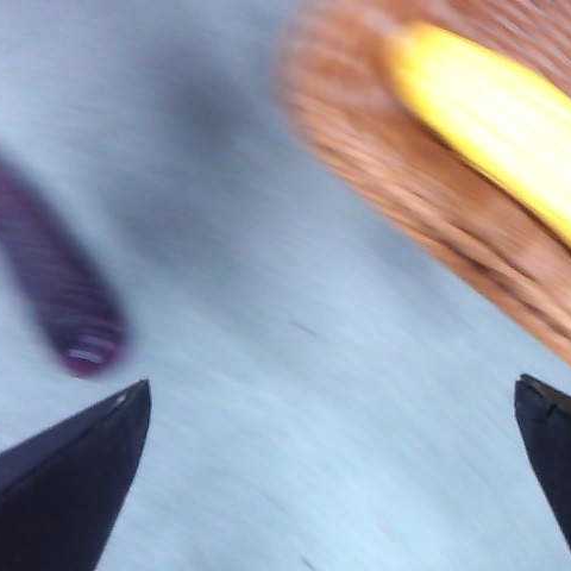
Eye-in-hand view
Relative to the camera, the corn at (552, 167) sits at a depth of 0.209m.
The axial distance from the jaws to the eggplant at (46, 274) is 0.138m.
With the gripper as reference, the eggplant at (46, 274) sits to the left.
